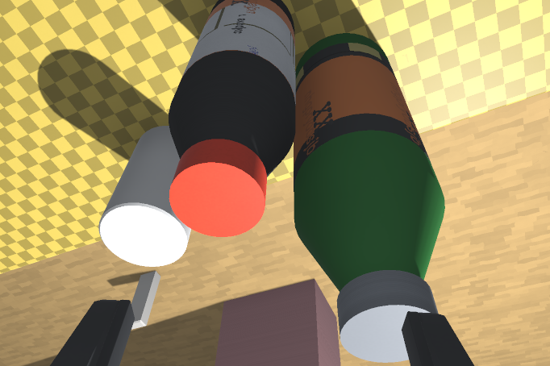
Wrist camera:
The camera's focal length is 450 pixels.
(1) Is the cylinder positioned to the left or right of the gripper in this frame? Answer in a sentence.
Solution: Relative to my fingers, the cylinder is on my left.
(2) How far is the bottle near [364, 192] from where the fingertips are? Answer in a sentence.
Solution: The bottle near [364, 192] sits 0.066m from the gripper's fingertips.
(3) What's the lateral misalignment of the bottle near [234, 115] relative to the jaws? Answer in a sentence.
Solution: Measured left/right from the fingertips, the bottle near [234, 115] sits 0.013m left.
